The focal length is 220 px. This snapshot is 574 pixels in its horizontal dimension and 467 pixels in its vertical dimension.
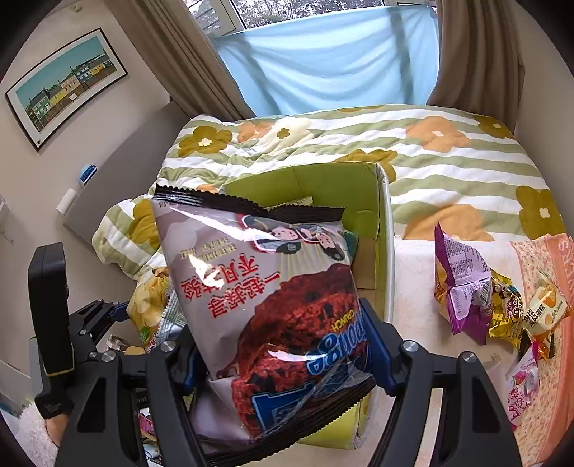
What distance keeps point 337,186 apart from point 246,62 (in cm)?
118.5

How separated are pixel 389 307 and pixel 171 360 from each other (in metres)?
0.136

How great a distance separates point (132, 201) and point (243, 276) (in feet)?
2.922

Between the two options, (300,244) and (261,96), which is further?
(261,96)

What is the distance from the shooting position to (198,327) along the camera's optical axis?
0.066 meters

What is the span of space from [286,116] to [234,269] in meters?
1.060

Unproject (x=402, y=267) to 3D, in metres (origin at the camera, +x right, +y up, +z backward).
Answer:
(0.151, -0.031, -0.260)

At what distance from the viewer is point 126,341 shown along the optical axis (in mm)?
833

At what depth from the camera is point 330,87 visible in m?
0.953

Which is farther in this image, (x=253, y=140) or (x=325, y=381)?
(x=253, y=140)

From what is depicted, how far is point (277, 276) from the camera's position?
75 mm

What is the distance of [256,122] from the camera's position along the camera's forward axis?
101.0cm

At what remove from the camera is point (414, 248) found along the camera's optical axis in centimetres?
26.8

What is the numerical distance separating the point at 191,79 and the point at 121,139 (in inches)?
19.63

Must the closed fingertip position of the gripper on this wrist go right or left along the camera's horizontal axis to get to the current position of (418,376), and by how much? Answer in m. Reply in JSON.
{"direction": "right", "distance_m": 0.042}

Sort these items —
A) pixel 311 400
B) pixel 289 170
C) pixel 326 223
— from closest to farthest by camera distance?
pixel 311 400, pixel 326 223, pixel 289 170

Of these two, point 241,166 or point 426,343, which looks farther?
point 241,166

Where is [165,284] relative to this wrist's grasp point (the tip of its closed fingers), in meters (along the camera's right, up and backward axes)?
(-0.103, 0.003, -0.033)

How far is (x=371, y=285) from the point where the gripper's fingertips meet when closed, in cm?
16.7

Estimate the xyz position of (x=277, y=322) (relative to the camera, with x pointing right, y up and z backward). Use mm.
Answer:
(-3, -26, -69)

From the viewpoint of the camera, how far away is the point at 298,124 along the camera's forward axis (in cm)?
82.6

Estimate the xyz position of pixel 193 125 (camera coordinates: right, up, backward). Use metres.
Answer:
(-0.490, 0.616, -0.955)

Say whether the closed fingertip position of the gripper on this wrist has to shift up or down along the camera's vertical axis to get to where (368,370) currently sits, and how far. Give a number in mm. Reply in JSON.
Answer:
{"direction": "down", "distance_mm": 19}

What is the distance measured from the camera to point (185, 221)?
76 mm

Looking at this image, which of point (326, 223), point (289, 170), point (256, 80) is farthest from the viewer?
point (256, 80)

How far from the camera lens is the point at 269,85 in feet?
3.347
